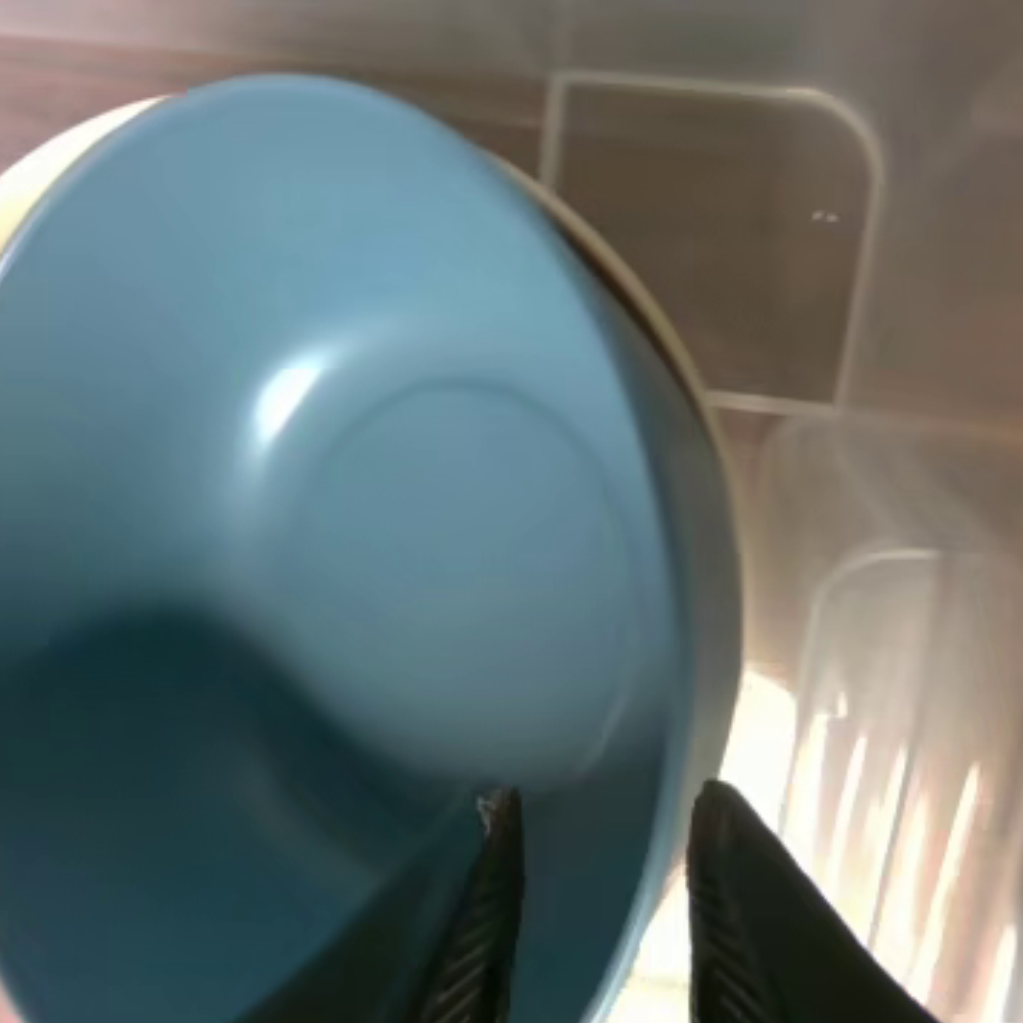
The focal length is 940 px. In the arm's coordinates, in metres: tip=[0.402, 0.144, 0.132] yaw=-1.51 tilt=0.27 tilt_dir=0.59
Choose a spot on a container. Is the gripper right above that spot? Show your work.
Container: at (926, 197)
Where the gripper would land: (676, 548)
Error right in the picture ≈ 0.054 m
Error up in the picture ≈ 0.082 m
Picture right, in the arm's axes = (cos(yaw), sin(yaw)) = (cos(-1.51), sin(-1.51)) = (0.061, -0.998)
Picture up, in the arm's axes = (-sin(yaw), cos(yaw)) = (0.998, 0.061)
Move = error right × picture right + error up × picture up = 0.054 × (0.061, -0.998) + 0.082 × (0.998, 0.061) = (0.085, -0.049) m
Goal = tip + move = (0.402, 0.144) + (0.085, -0.049) = (0.487, 0.095) m
Distance to move = √(0.085² + (-0.049)²) = 0.098 m
Lined up (within 0.02 m)? 0.098 ≥ 0.02, so no
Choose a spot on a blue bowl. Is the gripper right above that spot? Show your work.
Blue bowl: at (324, 551)
Where the gripper would land: (676, 548)
Error right in the picture ≈ -0.062 m
Error up in the picture ≈ 0.012 m
Picture right, in the arm's axes = (cos(yaw), sin(yaw)) = (cos(-1.51), sin(-1.51)) = (0.061, -0.998)
Picture up, in the arm's axes = (-sin(yaw), cos(yaw)) = (0.998, 0.061)
Move = error right × picture right + error up × picture up = -0.062 × (0.061, -0.998) + 0.012 × (0.998, 0.061) = (0.008, 0.063) m
Goal = tip + move = (0.402, 0.144) + (0.008, 0.063) = (0.410, 0.207) m
Distance to move = √(0.008² + 0.063²) = 0.064 m
Lined up (within 0.02 m)? 0.064 ≥ 0.02, so no
